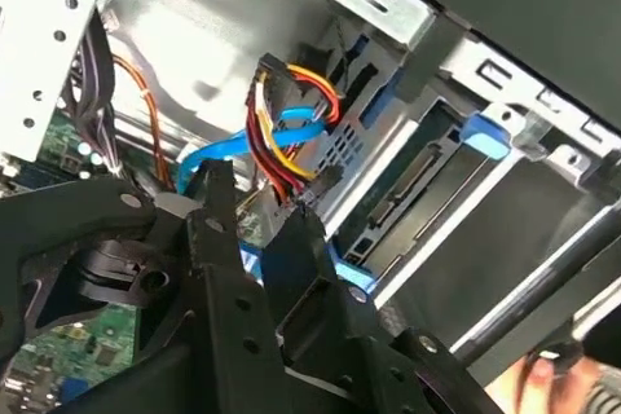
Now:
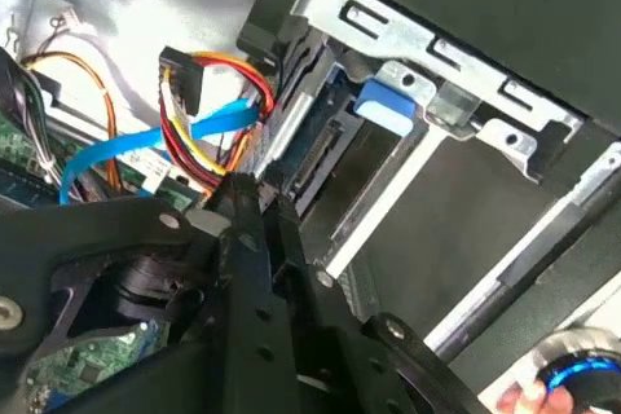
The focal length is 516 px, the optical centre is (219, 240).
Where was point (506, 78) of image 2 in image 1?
[588, 118]
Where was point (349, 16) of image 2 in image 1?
[484, 71]
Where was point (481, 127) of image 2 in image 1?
[552, 150]
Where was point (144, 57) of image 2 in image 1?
[179, 57]
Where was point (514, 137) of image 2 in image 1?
[574, 158]
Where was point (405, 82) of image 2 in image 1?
[504, 117]
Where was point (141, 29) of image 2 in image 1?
[179, 30]
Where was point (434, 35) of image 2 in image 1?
[543, 87]
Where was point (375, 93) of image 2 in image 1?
[479, 126]
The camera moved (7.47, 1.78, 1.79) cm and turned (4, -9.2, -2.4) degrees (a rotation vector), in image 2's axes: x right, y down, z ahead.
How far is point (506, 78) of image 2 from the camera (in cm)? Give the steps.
In image 1: (588, 118)
Lens distortion: small
Without the rotation = (588, 118) rotated by (-4, 9.2, 2.4) degrees = (729, 160)
Parallax in x = 729 - 506 = 223 px
Pixels from centre = 729 - 219 = 510 px
Depth = (focal length * move right - pixels from centre * move ahead) / parallax = (516 * 7.47 - 510 * 1.79) / 223 = (3854.52 - 912.9) / 223 = 2941.62 / 223 = 13.2 cm
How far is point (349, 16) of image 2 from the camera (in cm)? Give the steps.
In image 1: (484, 71)
Lens distortion: small
Without the rotation = (484, 71) rotated by (-4, 9.2, 2.4) degrees = (599, 109)
Parallax in x = 599 - 349 = 250 px
Pixels from centre = 599 - 219 = 380 px
Depth = (focal length * move right - pixels from centre * move ahead) / parallax = (516 * 7.47 - 380 * 1.79) / 250 = (3854.52 - 680.2) / 250 = 3174.32 / 250 = 12.7 cm
